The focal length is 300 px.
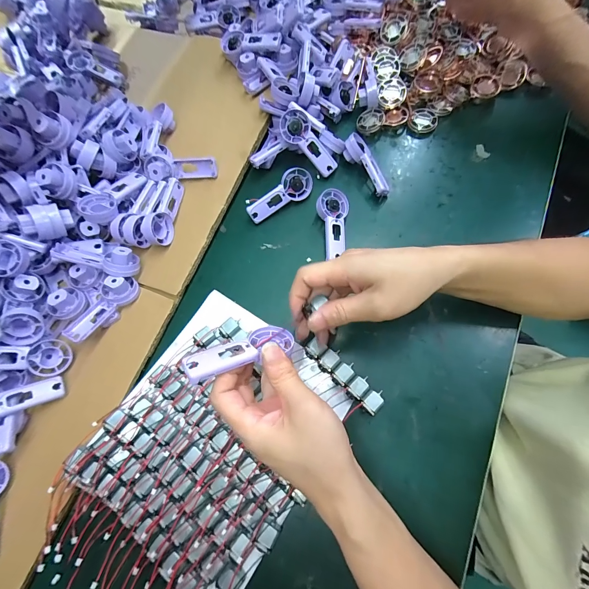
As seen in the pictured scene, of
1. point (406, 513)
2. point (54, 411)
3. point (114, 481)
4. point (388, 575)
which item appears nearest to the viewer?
point (388, 575)

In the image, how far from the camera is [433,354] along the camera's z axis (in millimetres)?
331

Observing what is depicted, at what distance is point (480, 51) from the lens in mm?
440

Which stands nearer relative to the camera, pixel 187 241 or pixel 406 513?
pixel 406 513

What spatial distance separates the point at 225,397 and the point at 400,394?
0.631 feet

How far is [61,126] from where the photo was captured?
34.8 centimetres

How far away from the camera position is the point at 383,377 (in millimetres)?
332

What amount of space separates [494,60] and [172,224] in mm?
508

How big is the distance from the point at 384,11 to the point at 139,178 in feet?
1.470

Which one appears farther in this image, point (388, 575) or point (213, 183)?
point (213, 183)

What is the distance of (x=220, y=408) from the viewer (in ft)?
0.764

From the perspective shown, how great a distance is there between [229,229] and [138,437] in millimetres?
268

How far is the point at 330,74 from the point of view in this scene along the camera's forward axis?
0.412 m

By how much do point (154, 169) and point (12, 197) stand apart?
15.6 cm

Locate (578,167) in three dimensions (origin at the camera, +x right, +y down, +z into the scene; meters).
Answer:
(0.476, -0.212, 0.508)

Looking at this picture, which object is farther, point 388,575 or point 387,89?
point 387,89

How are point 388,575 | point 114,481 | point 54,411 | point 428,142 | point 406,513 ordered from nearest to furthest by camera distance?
point 388,575
point 406,513
point 114,481
point 54,411
point 428,142

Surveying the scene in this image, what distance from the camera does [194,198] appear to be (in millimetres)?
408

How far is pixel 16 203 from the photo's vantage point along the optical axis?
35.0 cm

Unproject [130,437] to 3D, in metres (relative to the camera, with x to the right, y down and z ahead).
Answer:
(-0.172, 0.150, 0.318)

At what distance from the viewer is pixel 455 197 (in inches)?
15.45

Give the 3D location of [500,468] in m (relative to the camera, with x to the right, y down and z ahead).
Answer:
(0.196, 0.166, 0.290)
